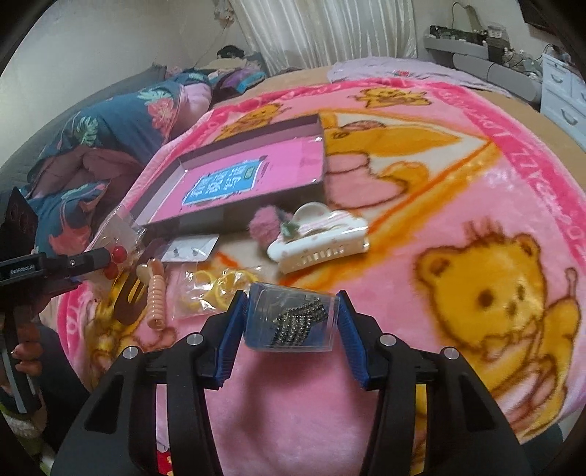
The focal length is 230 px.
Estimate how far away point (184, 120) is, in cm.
69.2
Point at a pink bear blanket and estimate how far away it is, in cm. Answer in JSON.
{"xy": [475, 261], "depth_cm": 12.8}
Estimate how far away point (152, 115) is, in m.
0.497
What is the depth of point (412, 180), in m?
0.212
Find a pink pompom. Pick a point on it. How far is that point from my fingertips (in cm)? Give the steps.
Where the fingertips would meet: at (292, 302), depth ~ 12.9 cm
Pink pompom: at (263, 227), depth ~ 18.1 cm
Forward = object depth - fingertip depth = 18.1 - 12.9 = 5.2 cm
Right of the fingertips ~ -2.3 cm
Down from the fingertips ~ -4.8 cm
Total distance = sqrt(forward**2 + right**2 + down**2) = sqrt(5.2**2 + (-2.3)**2 + (-4.8)**2) = 7.4 cm
